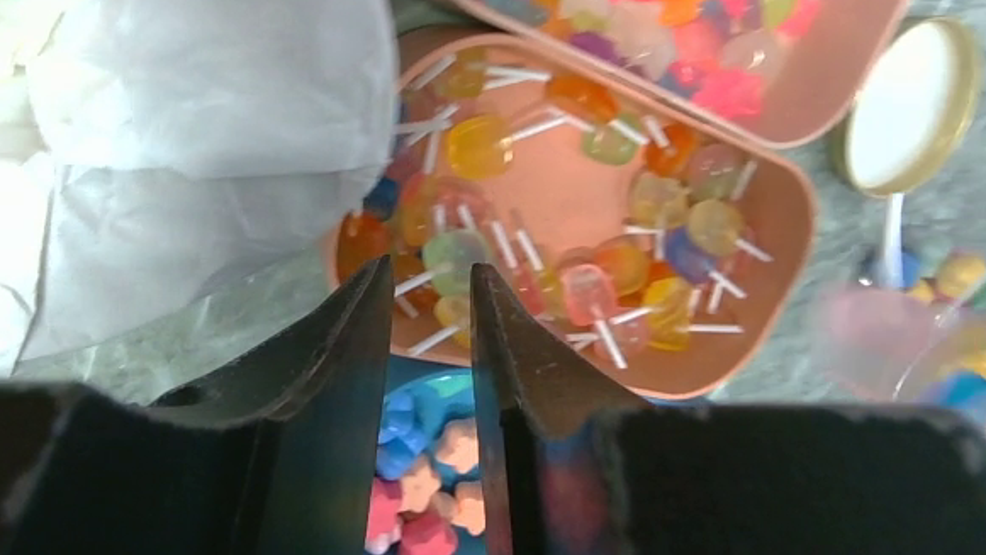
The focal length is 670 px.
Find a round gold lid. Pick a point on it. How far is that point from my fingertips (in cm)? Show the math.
Where the fingertips would meet: pixel (429, 275), depth ≈ 14.9 cm
Round gold lid: pixel (917, 102), depth ≈ 32.0 cm
Ahead = object depth - fingertip depth = 32.0 - 14.9 = 17.1 cm
Right of the fingertips ≈ 23.0 cm
Down from the fingertips ≈ -6.3 cm
Distance = √(ahead² + right² + down²) = √(17.1² + 23.0² + (-6.3)²) = 29.3 cm
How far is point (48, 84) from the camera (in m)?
0.092
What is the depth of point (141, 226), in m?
0.097
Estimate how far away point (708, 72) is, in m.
0.247
